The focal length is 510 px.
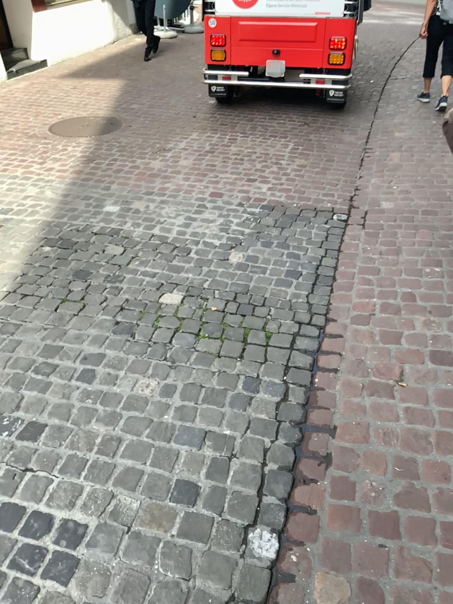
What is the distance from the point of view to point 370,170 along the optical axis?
4.21 metres

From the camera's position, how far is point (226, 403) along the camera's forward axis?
78.7 inches

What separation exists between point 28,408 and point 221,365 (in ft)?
2.60

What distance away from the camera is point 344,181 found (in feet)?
13.1

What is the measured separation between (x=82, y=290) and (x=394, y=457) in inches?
67.5

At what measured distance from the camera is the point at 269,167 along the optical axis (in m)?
4.22

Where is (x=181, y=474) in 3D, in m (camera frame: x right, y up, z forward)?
(-0.15, -0.61, 1.71)

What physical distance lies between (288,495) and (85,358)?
1048 mm

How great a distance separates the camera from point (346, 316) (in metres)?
2.47

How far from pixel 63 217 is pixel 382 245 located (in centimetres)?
209

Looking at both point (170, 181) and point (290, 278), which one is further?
point (170, 181)

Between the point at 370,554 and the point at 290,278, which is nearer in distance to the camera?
the point at 370,554

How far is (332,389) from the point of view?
206 centimetres

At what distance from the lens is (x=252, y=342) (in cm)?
232

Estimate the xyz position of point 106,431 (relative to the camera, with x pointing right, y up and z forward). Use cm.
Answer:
(-44, -50, 186)

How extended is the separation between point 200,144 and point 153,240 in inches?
75.6

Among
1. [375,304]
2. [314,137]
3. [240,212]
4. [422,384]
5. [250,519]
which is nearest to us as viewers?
[250,519]

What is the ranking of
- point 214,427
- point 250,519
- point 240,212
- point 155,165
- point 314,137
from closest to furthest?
point 250,519
point 214,427
point 240,212
point 155,165
point 314,137

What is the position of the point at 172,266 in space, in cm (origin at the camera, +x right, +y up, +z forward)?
(-30, 16, 288)

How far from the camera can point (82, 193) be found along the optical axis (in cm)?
378

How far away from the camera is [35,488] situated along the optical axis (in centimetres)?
165

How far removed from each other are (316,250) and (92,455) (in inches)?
72.7

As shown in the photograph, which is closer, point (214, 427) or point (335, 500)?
point (335, 500)
